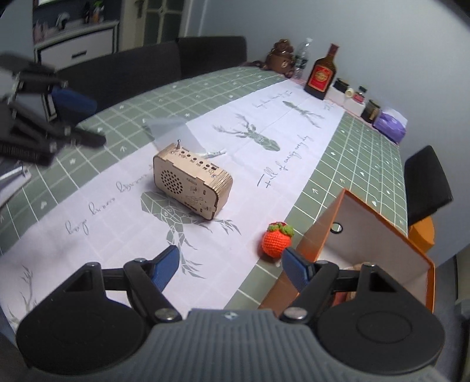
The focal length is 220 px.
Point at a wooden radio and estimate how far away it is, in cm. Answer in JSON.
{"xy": [192, 184], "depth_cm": 29.0}
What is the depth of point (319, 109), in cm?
72.5
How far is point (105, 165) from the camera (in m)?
0.351
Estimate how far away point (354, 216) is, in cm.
28.1
